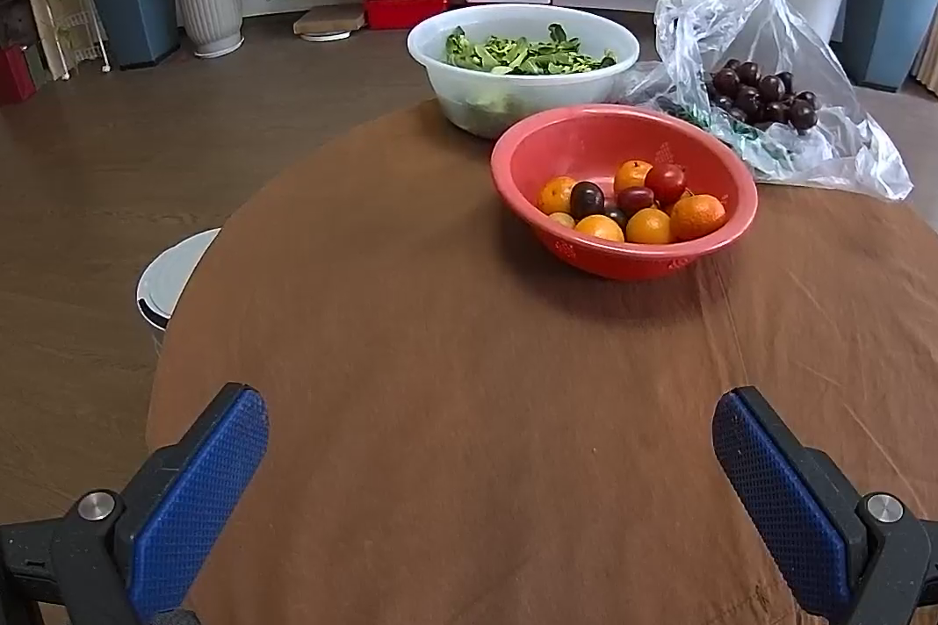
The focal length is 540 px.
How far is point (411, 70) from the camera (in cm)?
182.5
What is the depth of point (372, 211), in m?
0.438
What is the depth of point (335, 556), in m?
0.226
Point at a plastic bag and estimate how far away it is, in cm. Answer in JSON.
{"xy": [737, 16], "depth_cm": 47.1}
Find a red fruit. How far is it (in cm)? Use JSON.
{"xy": [669, 178], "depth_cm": 39.2}
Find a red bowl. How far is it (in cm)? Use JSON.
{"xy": [581, 142], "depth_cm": 45.8}
